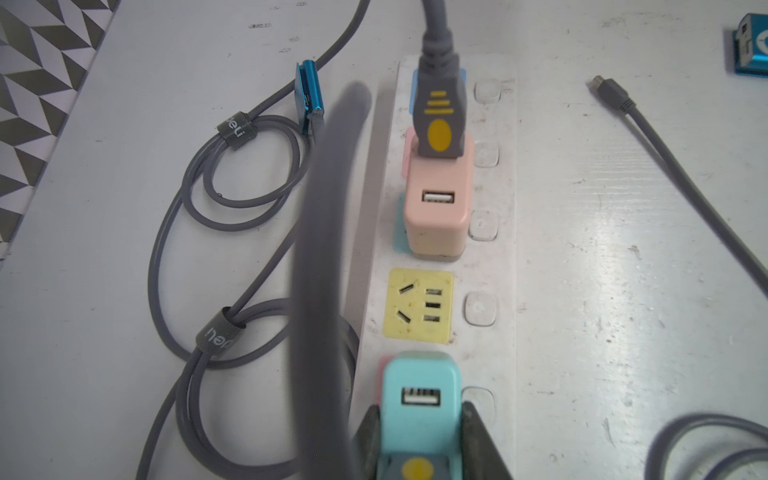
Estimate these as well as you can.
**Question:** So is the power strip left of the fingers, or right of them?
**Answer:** right

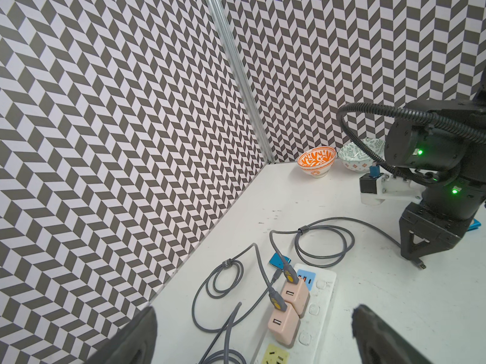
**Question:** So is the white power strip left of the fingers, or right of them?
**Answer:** right

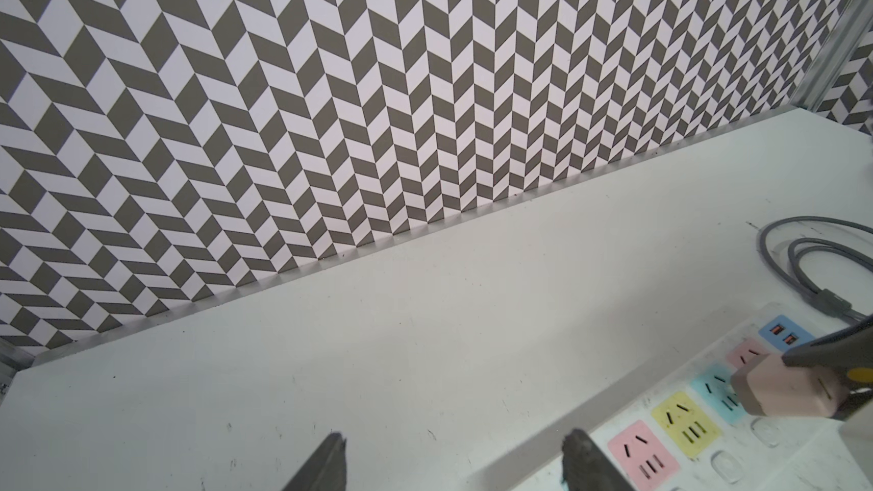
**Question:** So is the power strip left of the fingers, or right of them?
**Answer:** right

